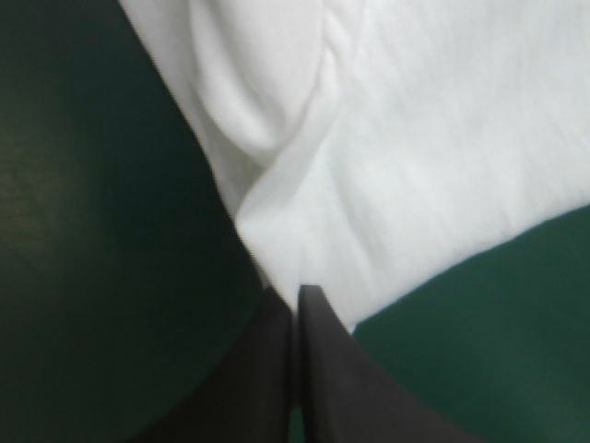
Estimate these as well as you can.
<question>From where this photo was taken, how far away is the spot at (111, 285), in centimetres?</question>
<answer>I'd estimate 13.8 cm.</answer>
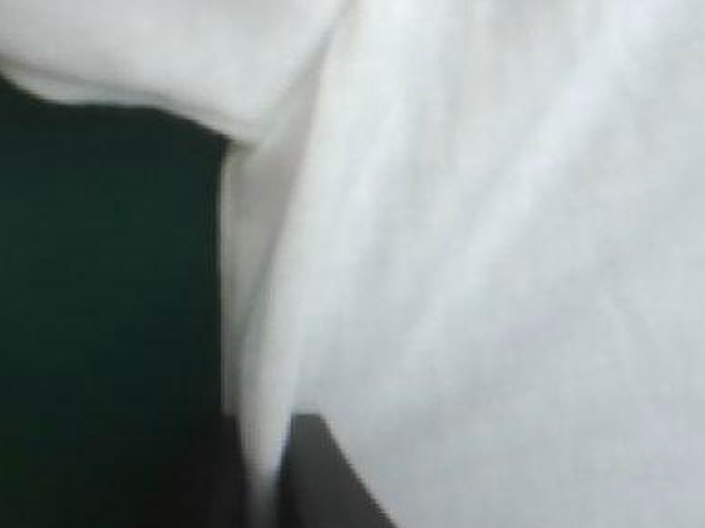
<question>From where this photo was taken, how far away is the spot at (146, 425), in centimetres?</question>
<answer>I'd estimate 11.6 cm.</answer>
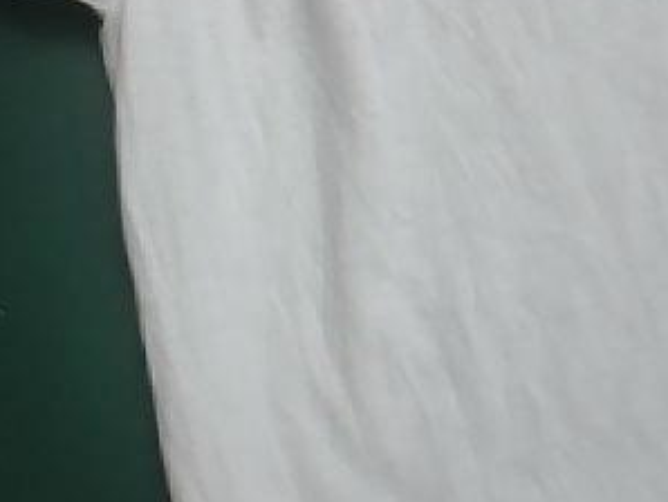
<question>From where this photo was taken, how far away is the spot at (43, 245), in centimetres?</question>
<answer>I'd estimate 31.1 cm.</answer>
